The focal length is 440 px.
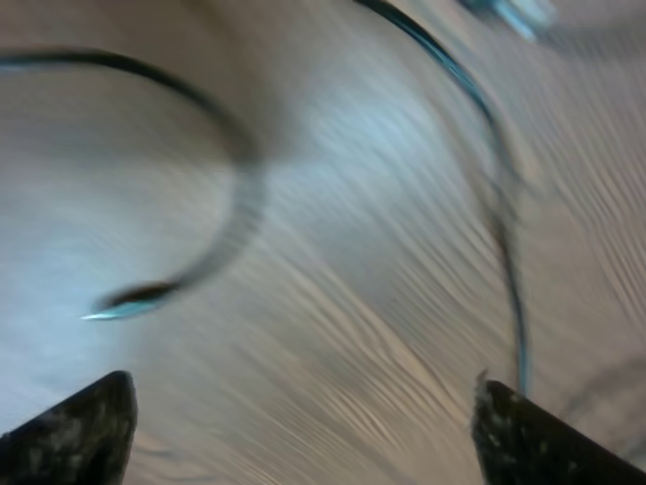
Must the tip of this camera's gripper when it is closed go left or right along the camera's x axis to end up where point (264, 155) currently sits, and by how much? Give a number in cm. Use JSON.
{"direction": "left", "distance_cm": 2.5}

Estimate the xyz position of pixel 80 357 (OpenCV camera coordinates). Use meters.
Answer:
(-0.140, 0.066, 0.245)

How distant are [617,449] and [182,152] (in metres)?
0.396

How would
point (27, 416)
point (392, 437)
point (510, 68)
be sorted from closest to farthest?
point (510, 68), point (27, 416), point (392, 437)

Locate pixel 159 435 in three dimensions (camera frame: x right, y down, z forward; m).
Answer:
(-0.106, 0.125, 0.278)

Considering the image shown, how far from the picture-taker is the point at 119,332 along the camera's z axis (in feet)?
0.794

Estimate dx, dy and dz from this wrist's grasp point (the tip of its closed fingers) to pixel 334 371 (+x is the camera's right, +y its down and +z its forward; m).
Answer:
(0.011, 0.047, 0.181)

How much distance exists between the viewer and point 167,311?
0.241 meters

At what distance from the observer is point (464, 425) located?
315 mm

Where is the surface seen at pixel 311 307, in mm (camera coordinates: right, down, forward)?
(-7, 38, 254)

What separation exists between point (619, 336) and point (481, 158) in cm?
17.4

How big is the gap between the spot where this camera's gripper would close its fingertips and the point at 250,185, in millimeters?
142

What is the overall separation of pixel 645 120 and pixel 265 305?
8.98 inches

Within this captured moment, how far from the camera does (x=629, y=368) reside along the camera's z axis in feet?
1.033

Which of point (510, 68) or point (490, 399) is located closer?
point (490, 399)

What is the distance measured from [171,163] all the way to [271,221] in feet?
0.186

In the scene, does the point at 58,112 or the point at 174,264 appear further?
the point at 174,264

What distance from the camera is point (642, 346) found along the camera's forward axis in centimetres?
30.7

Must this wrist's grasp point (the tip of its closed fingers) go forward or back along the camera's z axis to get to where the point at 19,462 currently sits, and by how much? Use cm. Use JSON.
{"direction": "back", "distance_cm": 3.7}

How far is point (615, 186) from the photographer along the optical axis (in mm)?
250

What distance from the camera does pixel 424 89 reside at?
21.2 centimetres

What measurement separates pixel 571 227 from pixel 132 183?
0.795 feet

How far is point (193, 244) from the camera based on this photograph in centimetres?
22.7

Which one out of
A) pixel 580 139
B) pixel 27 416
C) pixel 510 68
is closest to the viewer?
pixel 510 68

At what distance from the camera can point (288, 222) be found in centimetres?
22.9

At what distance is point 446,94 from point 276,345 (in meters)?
0.167

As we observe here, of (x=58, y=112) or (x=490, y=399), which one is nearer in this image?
(x=490, y=399)
